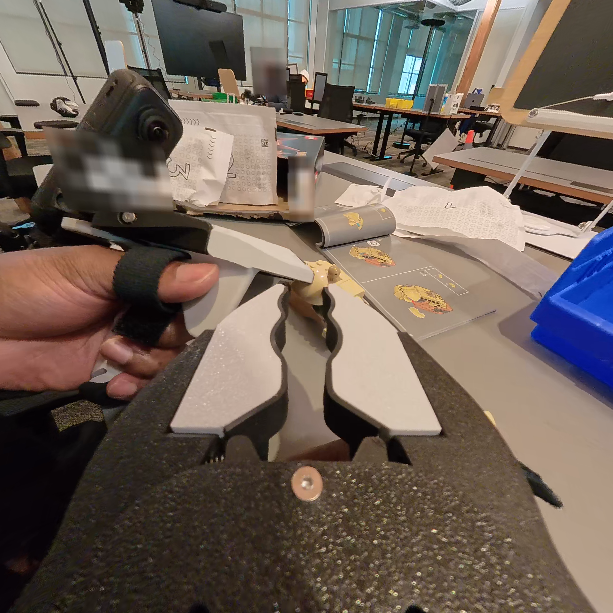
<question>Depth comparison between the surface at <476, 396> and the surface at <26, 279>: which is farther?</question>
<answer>It would be the surface at <476, 396>.</answer>
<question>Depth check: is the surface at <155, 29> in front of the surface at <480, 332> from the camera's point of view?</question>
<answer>Nope.</answer>
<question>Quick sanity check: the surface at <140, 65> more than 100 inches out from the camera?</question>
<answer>Yep.</answer>
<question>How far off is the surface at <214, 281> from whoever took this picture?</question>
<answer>5.1 inches from the camera.</answer>
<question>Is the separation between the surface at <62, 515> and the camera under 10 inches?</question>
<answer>Yep.</answer>
